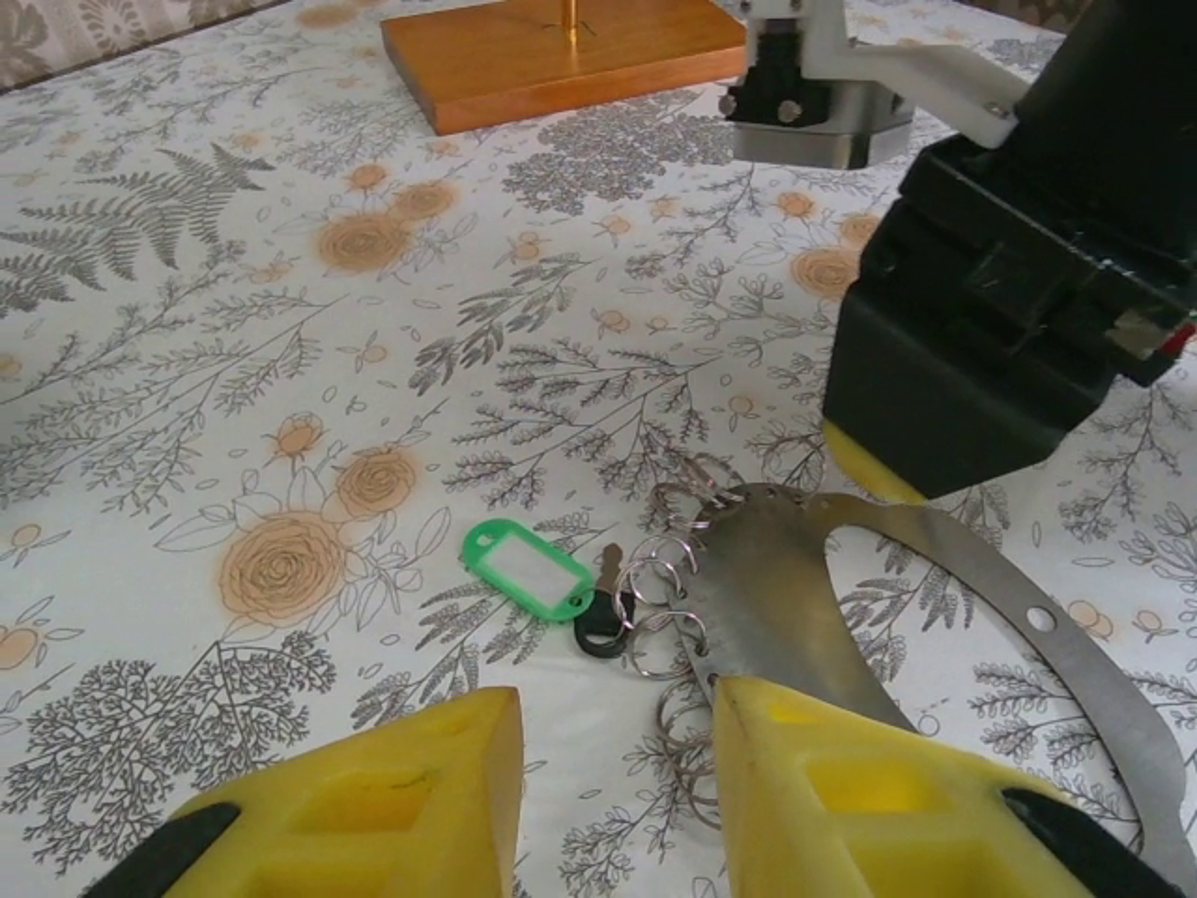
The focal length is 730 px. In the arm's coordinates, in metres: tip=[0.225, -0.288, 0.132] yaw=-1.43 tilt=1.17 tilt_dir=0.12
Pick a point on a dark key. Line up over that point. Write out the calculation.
Dark key: pixel (605, 622)
Where the gripper would land: (606, 891)
Error right in the image: about 0.001 m
Error up in the image: about 0.070 m
Image right, in the arm's axes = (cos(yaw), sin(yaw)) = (cos(-1.43), sin(-1.43)) = (0.140, -0.990)
Image up, in the arm's axes = (-sin(yaw), cos(yaw)) = (0.990, 0.140)
Move = error right * image right + error up * image up = 0.001 * (0.140, -0.990) + 0.070 * (0.990, 0.140) = (0.069, 0.009) m
New position = tip + move = (0.225, -0.288) + (0.069, 0.009) = (0.294, -0.279) m
Distance to move = sqrt(0.069^2 + 0.009^2) = 0.070 m
Lined up before moving (within 0.02 m)? 0.070 >= 0.02, so no
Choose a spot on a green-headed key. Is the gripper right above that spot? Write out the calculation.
Green-headed key: pixel (530, 565)
Where the gripper would land: (606, 891)
Error right in the image: about -0.023 m
Error up in the image: about 0.091 m
Image right, in the arm's axes = (cos(yaw), sin(yaw)) = (cos(-1.43), sin(-1.43)) = (0.140, -0.990)
Image up, in the arm's axes = (-sin(yaw), cos(yaw)) = (0.990, 0.140)
Move = error right * image right + error up * image up = -0.023 * (0.140, -0.990) + 0.091 * (0.990, 0.140) = (0.087, 0.036) m
New position = tip + move = (0.225, -0.288) + (0.087, 0.036) = (0.312, -0.252) m
Distance to move = sqrt(0.087^2 + 0.036^2) = 0.094 m
Lined up (within 0.02 m)? 0.094 >= 0.02, so no
